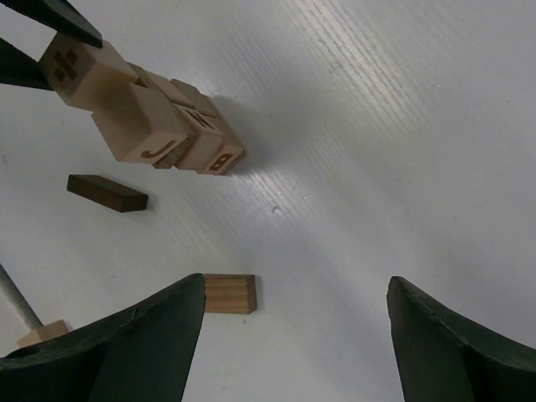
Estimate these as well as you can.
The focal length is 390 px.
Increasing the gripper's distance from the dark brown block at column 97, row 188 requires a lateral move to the right.
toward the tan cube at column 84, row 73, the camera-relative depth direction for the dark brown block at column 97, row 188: closer
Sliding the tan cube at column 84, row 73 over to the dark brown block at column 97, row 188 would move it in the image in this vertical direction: down.
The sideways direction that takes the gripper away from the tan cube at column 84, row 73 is right.
